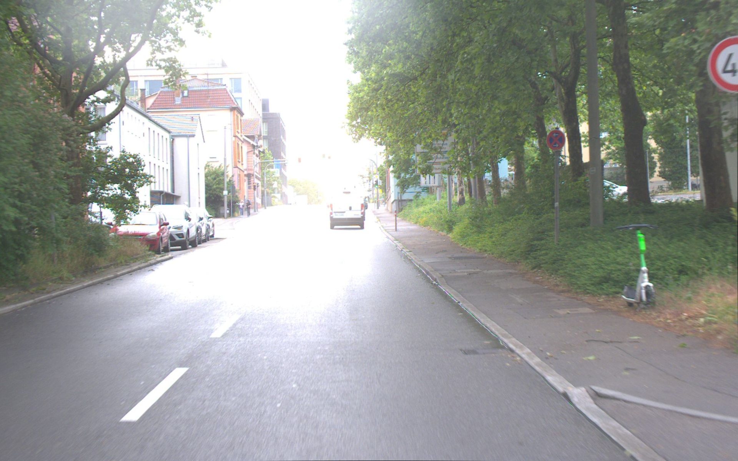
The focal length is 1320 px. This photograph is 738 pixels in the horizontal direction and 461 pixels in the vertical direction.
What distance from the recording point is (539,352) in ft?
44.4

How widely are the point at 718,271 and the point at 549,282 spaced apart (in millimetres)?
4674

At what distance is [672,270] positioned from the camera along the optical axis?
1946 cm

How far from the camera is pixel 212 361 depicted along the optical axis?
12855mm

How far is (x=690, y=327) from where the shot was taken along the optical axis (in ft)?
49.6

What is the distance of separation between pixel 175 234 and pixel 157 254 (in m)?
6.97

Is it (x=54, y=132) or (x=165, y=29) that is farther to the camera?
(x=165, y=29)

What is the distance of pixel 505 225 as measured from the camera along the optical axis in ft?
126

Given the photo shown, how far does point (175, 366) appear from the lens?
41.9 ft

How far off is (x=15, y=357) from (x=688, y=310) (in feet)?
26.2

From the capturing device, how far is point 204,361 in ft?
43.1

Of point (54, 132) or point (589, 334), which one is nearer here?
point (589, 334)

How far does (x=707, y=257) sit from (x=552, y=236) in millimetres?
10123

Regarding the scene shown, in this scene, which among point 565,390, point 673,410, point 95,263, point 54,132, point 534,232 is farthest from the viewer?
point 534,232

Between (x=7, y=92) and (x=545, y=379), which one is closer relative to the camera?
(x=545, y=379)

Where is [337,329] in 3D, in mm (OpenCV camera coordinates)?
(-362, 1267, 16295)

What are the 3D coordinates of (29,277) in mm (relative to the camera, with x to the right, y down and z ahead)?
(-5712, 879, 22305)

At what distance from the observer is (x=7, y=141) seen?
58.3 ft

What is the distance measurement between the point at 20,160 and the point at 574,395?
1054 cm

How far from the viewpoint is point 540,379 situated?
1172cm

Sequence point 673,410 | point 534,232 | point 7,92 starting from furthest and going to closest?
1. point 534,232
2. point 7,92
3. point 673,410

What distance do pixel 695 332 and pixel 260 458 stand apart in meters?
7.83

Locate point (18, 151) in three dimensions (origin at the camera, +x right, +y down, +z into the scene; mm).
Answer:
(-4835, -1021, 18276)
